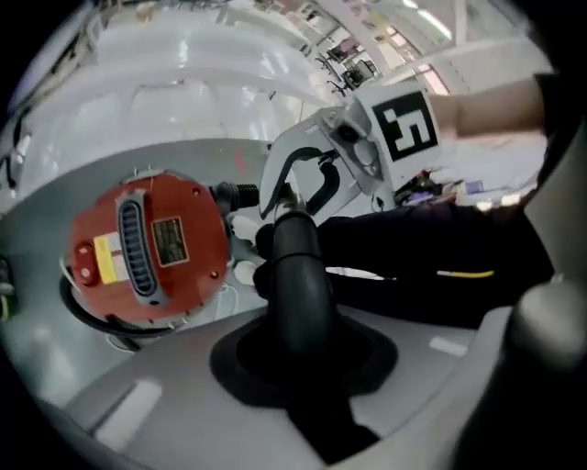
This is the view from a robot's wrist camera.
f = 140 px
(1) Could you figure out which of the spot at pixel column 330, row 151 and the spot at pixel column 194, row 218 is farther away?
Solution: the spot at pixel column 194, row 218
(2) Can you tell how far the spot at pixel column 173, row 258 is from the camera? Report lengths in mm. A rough figure will do.
Solution: 140mm
(3) Distance from the spot at pixel column 330, row 151 to the spot at pixel column 337, row 209? Report lengths in mm. A rough figure will do.
Solution: 63mm
(4) What distance is the spot at pixel column 386, row 178 from the camera at? Report lengths in mm. A rough figure will do.
Solution: 117mm
(5) What's the depth to the spot at pixel column 337, row 209? Report lengths in mm. A rough figure will do.
Solution: 151mm
(6) Which sits in front relative to the camera, the spot at pixel column 337, row 199 or the spot at pixel column 285, row 155?
Solution: the spot at pixel column 285, row 155
